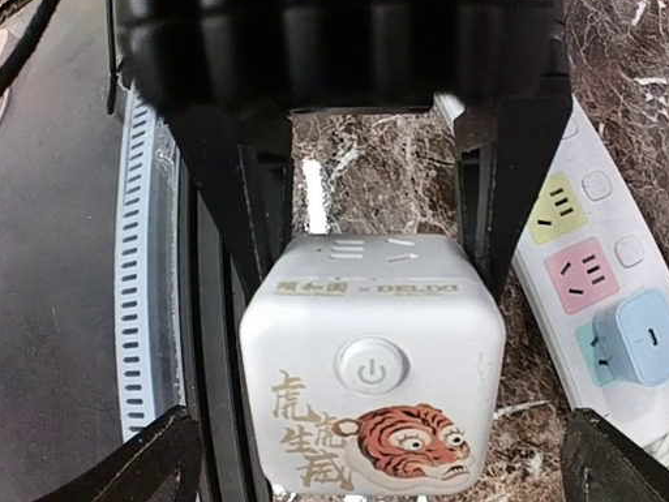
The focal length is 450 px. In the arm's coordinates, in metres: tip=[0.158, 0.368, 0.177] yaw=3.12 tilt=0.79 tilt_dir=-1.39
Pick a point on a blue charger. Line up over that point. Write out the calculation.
Blue charger: at (638, 335)
Spot straight below the gripper: (383, 439)
Gap right in the image: about 0.095 m
Gap up in the image: about 0.022 m
Image right, in the arm's axes = (cos(yaw), sin(yaw)) = (cos(3.12), sin(3.12)) = (-1.000, 0.022)
Image up, in the arm's axes = (-sin(yaw), cos(yaw)) = (-0.022, -1.000)
Move = gap right * image right + gap up * image up = 0.095 * (-1.000, 0.022) + 0.022 * (-0.022, -1.000) = (-0.095, -0.020) m
Target = tip + move = (0.158, 0.368) + (-0.095, -0.020) = (0.063, 0.348) m
Distance to move = sqrt((-0.095)^2 + (-0.020)^2) = 0.097 m
Lined up to begin with (within 0.02 m)? 0.097 >= 0.02, so no
